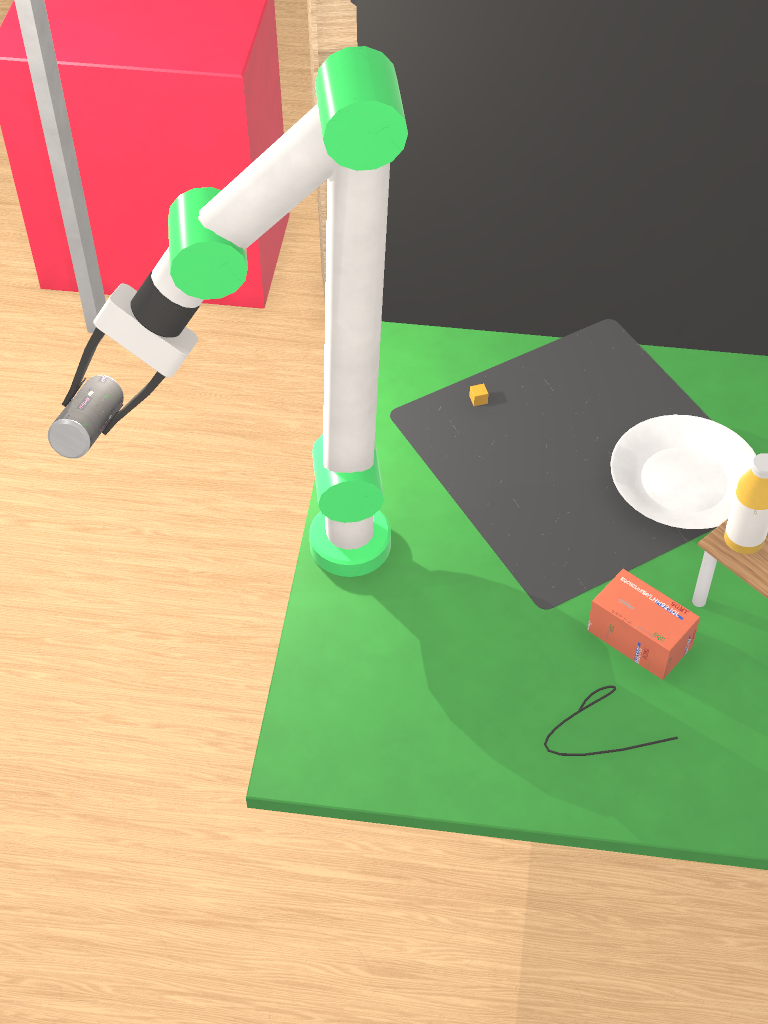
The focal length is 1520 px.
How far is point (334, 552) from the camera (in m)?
2.086
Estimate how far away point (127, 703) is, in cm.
279.6
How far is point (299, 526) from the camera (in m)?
3.056
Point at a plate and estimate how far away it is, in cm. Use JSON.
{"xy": [681, 470], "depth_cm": 221.3}
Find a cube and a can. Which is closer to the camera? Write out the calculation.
Cube: at (478, 395), depth ≈ 228.7 cm
Can: at (85, 417), depth ≈ 182.4 cm
Compare the depths: 182.4 < 228.7
Closer to the camera: can
